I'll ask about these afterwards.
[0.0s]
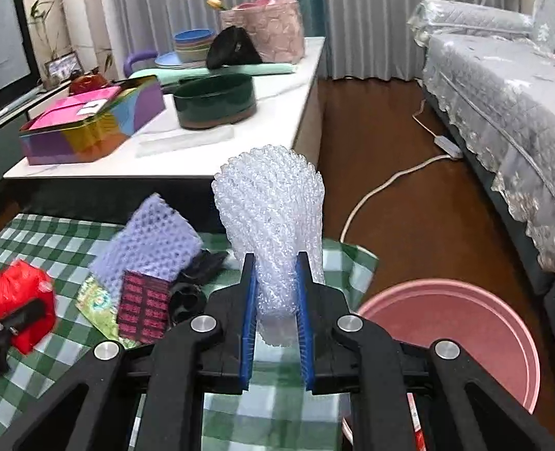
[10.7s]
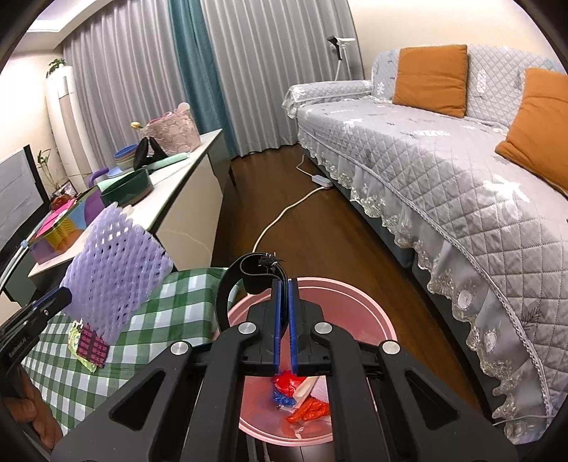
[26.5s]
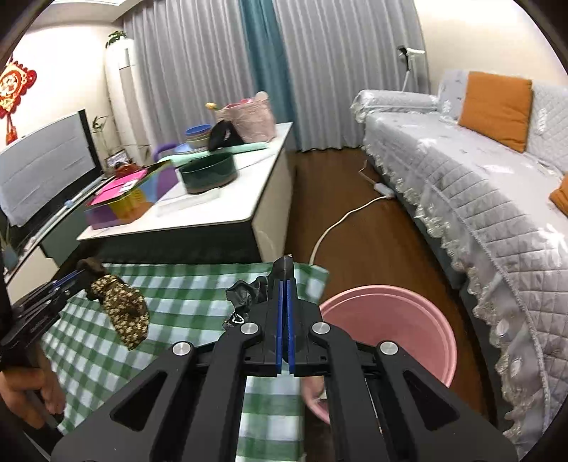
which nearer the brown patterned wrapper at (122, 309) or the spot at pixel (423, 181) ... The brown patterned wrapper at (122, 309)
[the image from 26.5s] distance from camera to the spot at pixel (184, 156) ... 760mm
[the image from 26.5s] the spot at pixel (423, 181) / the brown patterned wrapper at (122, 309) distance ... 874mm
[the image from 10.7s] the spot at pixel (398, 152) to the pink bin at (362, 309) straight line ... 370mm
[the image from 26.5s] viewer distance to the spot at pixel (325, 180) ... 1437mm
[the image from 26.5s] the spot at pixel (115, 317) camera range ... 167mm
